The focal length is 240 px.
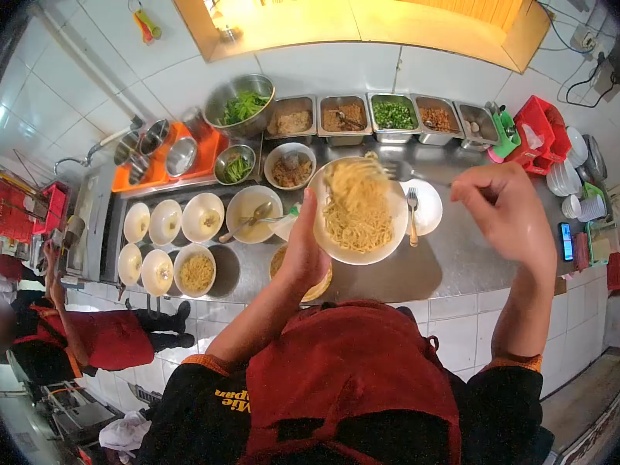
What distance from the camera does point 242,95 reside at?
2.105 ft

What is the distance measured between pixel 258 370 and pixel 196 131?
68.1 cm

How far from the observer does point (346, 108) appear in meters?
0.704

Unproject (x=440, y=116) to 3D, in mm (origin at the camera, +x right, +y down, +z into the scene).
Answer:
(448, -402, 668)

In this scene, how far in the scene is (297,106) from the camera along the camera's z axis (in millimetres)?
746

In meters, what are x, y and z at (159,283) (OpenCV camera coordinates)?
(-0.513, 0.171, 0.686)

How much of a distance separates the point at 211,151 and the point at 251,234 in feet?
0.944

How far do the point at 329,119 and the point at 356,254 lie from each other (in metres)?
0.552

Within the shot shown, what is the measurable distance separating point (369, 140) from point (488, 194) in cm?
64.8

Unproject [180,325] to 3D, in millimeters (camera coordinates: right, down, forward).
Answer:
(-949, 674, 1470)

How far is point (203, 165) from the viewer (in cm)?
66.9

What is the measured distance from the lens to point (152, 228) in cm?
71.6

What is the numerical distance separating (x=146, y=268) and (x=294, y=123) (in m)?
0.719

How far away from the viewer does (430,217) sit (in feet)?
2.062

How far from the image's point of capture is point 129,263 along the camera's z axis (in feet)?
2.332

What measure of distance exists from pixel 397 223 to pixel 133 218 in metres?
0.911

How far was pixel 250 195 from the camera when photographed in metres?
0.732

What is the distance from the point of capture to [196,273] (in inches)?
25.53
